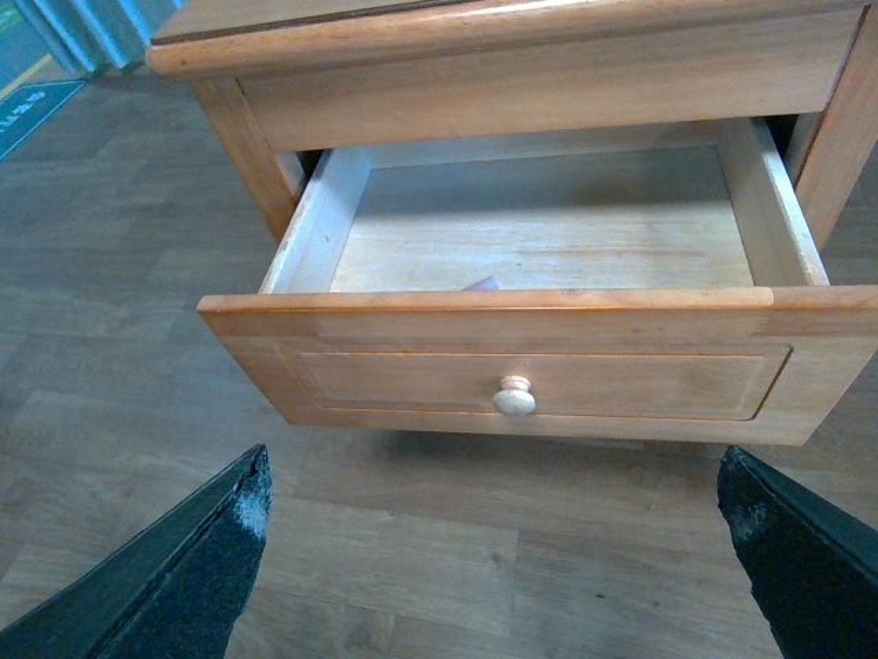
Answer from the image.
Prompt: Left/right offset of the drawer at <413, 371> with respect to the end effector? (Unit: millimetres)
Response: Left 25 millimetres.

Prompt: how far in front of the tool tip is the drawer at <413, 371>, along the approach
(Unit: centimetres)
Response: 20.7 centimetres.

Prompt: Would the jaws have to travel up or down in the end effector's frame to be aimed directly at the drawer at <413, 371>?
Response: Down.

